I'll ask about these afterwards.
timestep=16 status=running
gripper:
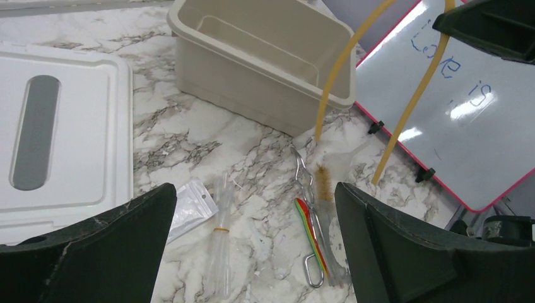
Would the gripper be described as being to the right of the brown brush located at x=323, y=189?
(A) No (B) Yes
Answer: (A)
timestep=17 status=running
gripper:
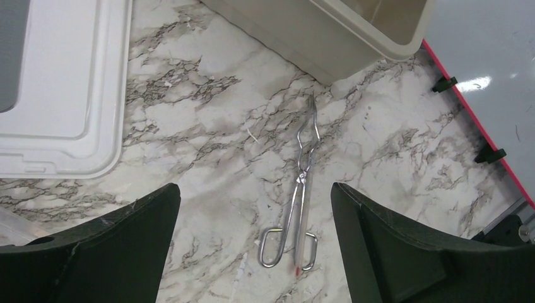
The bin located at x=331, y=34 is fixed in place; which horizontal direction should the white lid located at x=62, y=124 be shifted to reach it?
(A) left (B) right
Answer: (B)
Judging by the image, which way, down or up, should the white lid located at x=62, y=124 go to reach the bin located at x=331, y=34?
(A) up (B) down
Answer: (A)
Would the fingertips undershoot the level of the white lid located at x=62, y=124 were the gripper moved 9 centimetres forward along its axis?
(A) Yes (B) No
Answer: (A)
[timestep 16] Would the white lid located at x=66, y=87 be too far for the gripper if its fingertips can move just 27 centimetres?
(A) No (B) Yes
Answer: (B)
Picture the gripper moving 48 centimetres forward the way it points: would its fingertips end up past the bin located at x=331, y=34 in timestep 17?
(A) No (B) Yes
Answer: (B)
